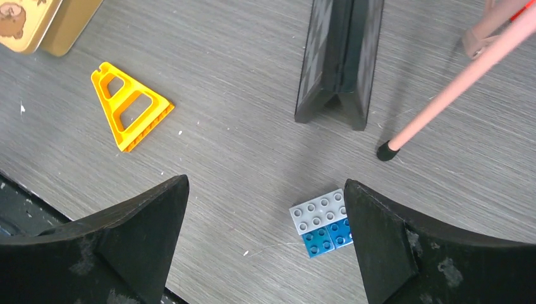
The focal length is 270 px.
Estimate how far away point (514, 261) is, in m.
0.047
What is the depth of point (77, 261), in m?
0.066
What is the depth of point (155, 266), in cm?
11.0
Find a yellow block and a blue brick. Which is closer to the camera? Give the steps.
Yellow block: pixel (129, 136), depth ≈ 37.9 cm
Blue brick: pixel (317, 240), depth ≈ 31.8 cm
Depths: 31.8 < 37.9
Answer: blue brick
